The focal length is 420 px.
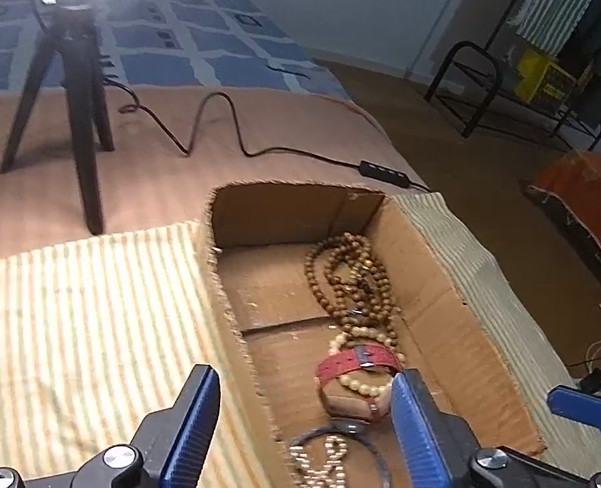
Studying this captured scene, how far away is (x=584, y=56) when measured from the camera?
1699 mm

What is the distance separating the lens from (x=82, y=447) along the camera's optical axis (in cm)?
19.0

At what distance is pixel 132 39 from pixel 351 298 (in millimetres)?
587

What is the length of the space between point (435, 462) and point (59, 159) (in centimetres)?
39.4

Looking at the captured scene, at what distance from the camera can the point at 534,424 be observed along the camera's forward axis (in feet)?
0.759

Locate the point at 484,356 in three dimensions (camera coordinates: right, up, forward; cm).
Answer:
(13.4, -8.1, 27.6)

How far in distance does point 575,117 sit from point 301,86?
216.1cm

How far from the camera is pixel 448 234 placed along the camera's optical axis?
0.459 meters

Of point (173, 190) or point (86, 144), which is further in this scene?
point (173, 190)

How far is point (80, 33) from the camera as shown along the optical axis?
0.237 meters

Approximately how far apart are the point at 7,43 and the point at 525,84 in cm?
209.1

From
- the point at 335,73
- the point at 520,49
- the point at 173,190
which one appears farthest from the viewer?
the point at 520,49

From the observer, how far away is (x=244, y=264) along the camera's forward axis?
12.52 inches

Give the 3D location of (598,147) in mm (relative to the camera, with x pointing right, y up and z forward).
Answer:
(2233, 767, 2524)

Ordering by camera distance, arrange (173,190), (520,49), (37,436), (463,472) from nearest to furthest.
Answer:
(463,472) < (37,436) < (173,190) < (520,49)

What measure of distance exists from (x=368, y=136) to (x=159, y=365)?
45.4 cm

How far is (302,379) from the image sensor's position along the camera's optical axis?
268mm

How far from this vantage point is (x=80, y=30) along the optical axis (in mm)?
236

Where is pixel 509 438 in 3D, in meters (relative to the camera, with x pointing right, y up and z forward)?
(0.147, -0.134, 0.244)

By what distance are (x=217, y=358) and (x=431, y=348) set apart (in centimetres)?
16.7

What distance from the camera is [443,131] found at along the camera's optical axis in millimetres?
1668

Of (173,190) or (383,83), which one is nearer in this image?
(173,190)
